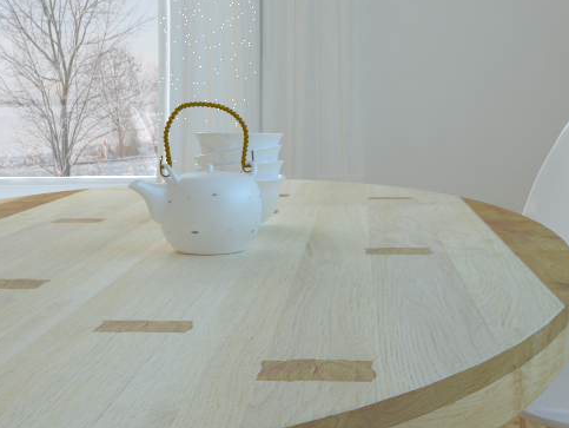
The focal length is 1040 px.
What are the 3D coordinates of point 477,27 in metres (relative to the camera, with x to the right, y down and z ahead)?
(0.71, -0.69, 3.87)

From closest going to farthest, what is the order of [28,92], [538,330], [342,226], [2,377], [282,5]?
1. [2,377]
2. [538,330]
3. [342,226]
4. [282,5]
5. [28,92]

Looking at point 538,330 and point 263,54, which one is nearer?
point 538,330

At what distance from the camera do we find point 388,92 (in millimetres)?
3922

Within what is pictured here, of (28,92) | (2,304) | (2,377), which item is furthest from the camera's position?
(28,92)

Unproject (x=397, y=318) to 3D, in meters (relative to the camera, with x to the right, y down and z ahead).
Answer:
(0.11, 0.10, 1.02)

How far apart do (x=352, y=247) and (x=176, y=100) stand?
2486mm

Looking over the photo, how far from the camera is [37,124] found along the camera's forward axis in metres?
4.13

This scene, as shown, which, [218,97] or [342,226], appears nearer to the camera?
[342,226]

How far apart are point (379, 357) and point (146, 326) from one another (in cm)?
25

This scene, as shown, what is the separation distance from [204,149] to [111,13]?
8.15ft

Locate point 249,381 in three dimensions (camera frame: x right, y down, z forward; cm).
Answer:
(-3, 13, 80)

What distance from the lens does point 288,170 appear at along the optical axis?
153 inches

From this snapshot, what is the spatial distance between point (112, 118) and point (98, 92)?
0.12 m

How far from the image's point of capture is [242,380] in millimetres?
801

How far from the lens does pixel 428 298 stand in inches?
43.8

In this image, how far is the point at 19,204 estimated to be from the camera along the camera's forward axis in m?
2.18

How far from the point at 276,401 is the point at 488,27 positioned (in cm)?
332

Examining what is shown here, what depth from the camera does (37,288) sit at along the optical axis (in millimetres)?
1201

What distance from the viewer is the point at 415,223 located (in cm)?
177

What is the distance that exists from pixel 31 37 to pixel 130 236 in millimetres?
2658

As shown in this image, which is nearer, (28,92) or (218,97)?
(218,97)

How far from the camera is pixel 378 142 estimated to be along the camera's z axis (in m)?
3.94
